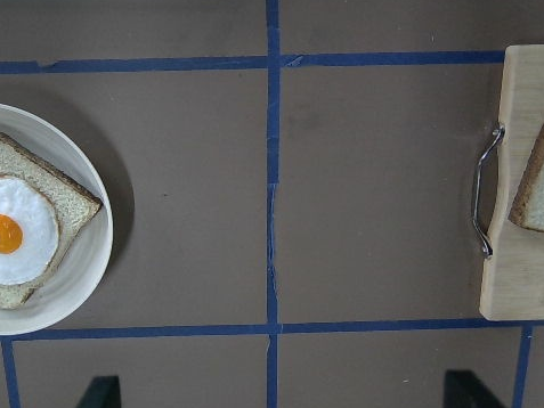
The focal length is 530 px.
> how much to nudge the hand left or right for the egg-topped slice near column 0, row 225
20.4 centimeters to the left.
> how much further does the gripper need to advance to be level with the egg-topped slice near column 0, row 225
26.5 centimeters.
> Find how much the egg-topped slice near column 0, row 225 is above or below the end effector axis, per the wrist camera.
0.3 centimeters up.
